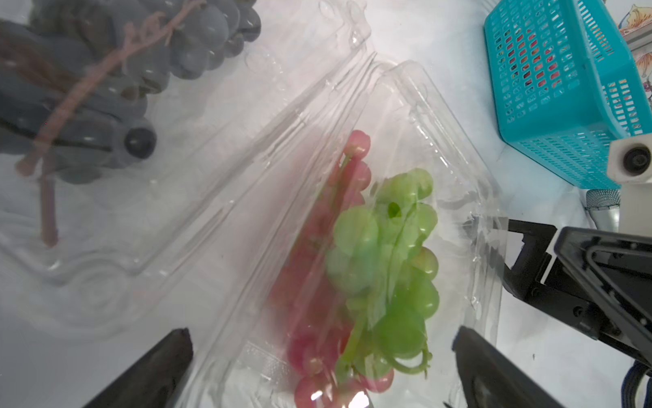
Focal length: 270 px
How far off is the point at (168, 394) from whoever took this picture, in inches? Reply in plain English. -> The depth of the point at (168, 394) is 3.4 in.
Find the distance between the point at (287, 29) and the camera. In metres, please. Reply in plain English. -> Along the camera's viewing axis, the point at (287, 29) is 0.191 m out.
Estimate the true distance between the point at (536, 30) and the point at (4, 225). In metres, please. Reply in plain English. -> The distance separating the point at (536, 30) and the point at (4, 225) is roughly 0.469 m.
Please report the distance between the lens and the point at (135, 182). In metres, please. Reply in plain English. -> The point at (135, 182) sits 0.127 m from the camera.
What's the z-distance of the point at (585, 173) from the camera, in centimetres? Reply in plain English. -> The point at (585, 173) appears at a camera distance of 40.7 cm.
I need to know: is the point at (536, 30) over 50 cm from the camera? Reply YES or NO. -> NO.
